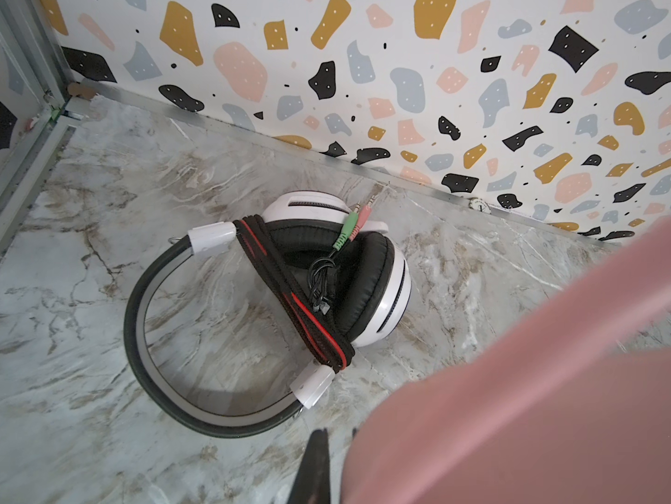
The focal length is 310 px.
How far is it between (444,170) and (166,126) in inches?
14.60

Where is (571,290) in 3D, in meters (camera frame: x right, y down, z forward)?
(0.061, 0.009, 0.078)

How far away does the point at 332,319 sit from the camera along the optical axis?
25.7cm

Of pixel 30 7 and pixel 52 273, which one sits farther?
pixel 30 7

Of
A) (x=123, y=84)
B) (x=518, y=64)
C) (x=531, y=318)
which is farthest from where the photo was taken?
(x=123, y=84)

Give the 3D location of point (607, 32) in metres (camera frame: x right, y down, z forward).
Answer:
(0.270, -0.202, 0.315)

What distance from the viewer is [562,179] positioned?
1.551 ft

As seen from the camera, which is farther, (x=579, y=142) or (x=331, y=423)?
(x=579, y=142)

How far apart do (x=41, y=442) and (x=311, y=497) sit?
0.267 metres

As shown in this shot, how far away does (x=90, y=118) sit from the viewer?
0.347m

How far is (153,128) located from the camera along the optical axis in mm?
365

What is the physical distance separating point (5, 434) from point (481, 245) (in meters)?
0.514

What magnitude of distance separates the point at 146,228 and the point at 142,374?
0.479 feet

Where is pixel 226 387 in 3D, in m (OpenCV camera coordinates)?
(-0.095, 0.112, 0.271)

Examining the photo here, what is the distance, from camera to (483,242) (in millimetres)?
449

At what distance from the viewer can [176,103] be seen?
0.405 metres

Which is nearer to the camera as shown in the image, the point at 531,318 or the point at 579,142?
the point at 531,318

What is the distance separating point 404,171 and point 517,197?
20.0 cm

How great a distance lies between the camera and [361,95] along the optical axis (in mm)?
383

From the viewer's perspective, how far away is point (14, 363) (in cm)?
23.7

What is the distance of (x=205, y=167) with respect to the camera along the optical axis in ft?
1.192

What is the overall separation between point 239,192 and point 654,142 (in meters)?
0.541

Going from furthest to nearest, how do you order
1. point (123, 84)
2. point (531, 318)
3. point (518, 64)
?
1. point (123, 84)
2. point (518, 64)
3. point (531, 318)
